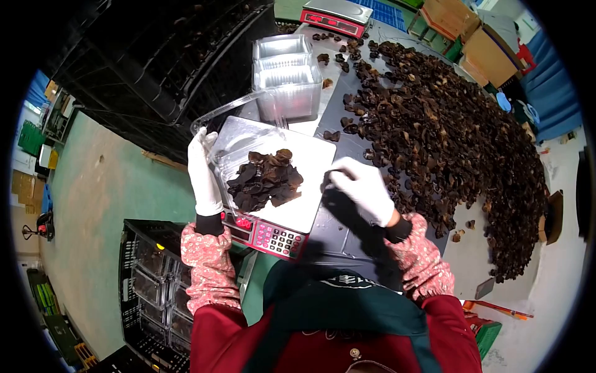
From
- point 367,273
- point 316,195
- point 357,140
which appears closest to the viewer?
point 316,195

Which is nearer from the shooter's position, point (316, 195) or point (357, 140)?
point (316, 195)

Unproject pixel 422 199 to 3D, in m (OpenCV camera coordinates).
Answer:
(0.377, 0.014, 0.503)

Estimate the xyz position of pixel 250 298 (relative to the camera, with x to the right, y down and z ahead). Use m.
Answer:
(-0.373, 0.755, 1.197)

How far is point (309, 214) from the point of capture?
420mm

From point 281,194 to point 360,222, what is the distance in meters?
0.26

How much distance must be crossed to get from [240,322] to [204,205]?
8.54 inches

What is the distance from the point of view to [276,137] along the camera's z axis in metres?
0.44

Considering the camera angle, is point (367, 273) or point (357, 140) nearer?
point (367, 273)

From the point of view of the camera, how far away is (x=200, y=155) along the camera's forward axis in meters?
0.28

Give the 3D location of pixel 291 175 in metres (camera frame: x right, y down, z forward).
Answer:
(-0.021, -0.040, 0.404)

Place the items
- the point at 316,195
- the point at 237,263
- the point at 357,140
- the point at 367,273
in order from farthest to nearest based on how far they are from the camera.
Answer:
the point at 237,263 → the point at 357,140 → the point at 367,273 → the point at 316,195

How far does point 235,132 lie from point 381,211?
0.38 meters

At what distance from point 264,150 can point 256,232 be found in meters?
0.20

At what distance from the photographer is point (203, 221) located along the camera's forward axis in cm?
30.6

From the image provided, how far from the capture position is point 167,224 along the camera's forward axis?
0.63m

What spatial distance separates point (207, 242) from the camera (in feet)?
0.96

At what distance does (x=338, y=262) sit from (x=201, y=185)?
403 millimetres

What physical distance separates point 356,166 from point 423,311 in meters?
0.27

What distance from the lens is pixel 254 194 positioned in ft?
1.23

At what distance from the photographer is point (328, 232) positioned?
515mm

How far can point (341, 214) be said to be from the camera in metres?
0.52
